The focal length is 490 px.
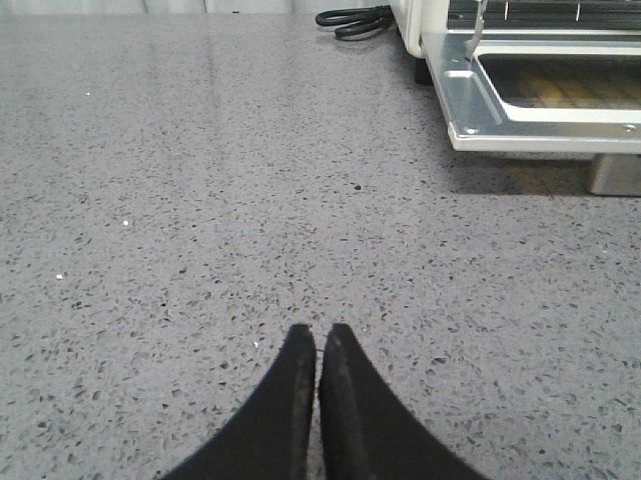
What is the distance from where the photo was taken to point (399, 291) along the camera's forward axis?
0.197 m

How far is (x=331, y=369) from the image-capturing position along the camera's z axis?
0.096 m

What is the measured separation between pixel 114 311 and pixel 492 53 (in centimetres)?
28.3

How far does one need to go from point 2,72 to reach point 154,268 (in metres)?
0.335

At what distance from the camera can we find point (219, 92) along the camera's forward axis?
1.268 ft

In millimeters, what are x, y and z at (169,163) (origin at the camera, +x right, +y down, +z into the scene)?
(-89, -32, 289)

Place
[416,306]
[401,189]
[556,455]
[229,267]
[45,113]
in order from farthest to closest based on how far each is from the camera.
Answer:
[45,113]
[401,189]
[229,267]
[416,306]
[556,455]

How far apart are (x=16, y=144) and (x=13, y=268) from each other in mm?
135

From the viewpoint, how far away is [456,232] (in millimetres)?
229

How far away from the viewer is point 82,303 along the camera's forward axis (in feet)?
0.638

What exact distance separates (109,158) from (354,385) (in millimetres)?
258

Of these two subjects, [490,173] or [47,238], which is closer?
[47,238]

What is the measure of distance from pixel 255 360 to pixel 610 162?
19.2cm

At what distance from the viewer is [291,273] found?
207 millimetres

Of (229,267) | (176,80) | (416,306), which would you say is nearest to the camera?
(416,306)

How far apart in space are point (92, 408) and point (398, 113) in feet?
0.869

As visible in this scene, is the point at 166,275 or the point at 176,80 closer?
the point at 166,275

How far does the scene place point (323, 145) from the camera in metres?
0.307

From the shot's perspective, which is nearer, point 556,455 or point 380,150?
point 556,455

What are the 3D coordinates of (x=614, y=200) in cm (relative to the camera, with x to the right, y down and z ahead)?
(14.8, -0.9, 25.0)

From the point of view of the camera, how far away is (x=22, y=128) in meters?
0.332

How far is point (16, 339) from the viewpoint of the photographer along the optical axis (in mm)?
179

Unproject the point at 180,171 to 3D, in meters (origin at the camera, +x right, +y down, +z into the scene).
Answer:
(-0.080, -0.026, 0.281)
